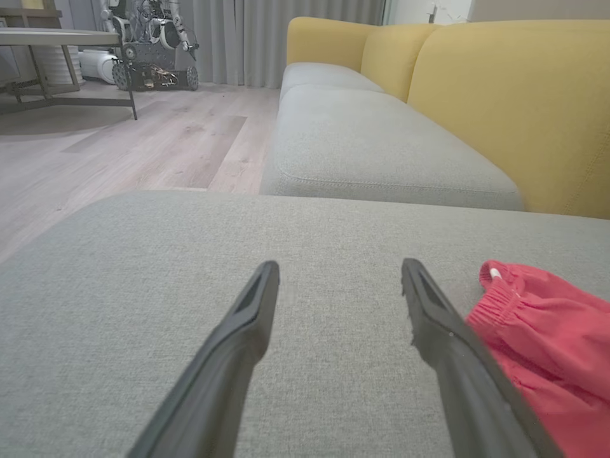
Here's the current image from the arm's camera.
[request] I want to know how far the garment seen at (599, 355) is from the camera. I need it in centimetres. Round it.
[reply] It's about 15cm away.
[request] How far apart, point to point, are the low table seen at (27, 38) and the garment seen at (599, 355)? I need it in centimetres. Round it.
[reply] That's roughly 218cm.
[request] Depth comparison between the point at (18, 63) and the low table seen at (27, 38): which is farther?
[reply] Probably the point at (18, 63).
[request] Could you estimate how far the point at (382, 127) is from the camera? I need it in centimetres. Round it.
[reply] I'd estimate 82cm.
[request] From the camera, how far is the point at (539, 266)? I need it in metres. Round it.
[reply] The point at (539, 266) sits about 0.29m away.
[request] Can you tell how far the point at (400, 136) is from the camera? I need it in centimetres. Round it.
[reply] Maybe 75cm.
